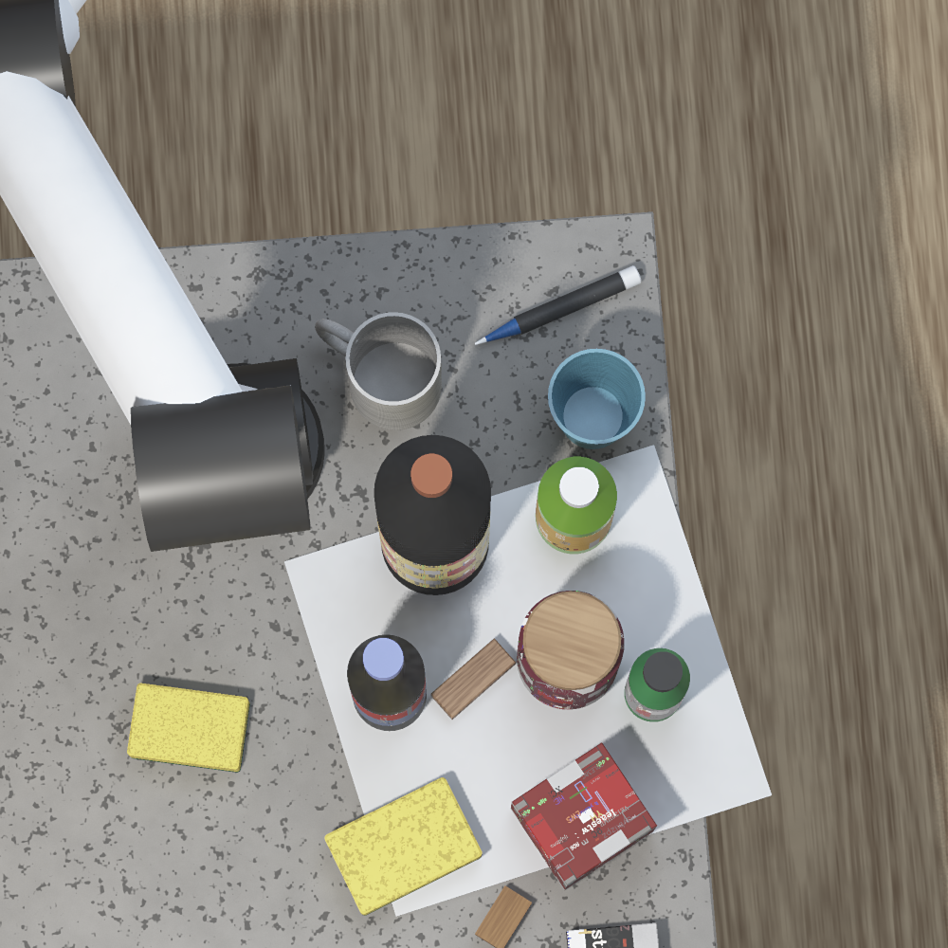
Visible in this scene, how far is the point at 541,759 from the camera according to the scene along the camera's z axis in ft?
9.340

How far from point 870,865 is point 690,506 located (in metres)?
0.394

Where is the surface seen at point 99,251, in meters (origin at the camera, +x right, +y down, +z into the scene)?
(-0.264, -0.156, 2.489)

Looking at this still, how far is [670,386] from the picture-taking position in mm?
3529

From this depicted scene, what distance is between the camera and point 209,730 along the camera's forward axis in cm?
282.2

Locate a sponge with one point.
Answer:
(403,846)

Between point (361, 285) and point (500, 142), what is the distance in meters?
0.690

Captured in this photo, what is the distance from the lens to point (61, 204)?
2509mm

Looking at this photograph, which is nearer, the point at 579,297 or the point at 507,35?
the point at 579,297

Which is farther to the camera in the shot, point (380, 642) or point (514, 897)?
point (514, 897)

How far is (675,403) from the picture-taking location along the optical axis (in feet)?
11.569

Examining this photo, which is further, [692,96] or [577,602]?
[692,96]

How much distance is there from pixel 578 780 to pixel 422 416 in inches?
12.94

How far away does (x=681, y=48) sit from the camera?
11.784ft

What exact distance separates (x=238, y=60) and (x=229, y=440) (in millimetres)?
1254

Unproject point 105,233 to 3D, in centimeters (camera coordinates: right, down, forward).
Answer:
(-26.0, -17.0, 249.6)

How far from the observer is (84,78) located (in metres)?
3.585

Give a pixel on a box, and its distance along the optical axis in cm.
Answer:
(583, 816), 277.2 cm

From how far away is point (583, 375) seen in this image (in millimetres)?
2870
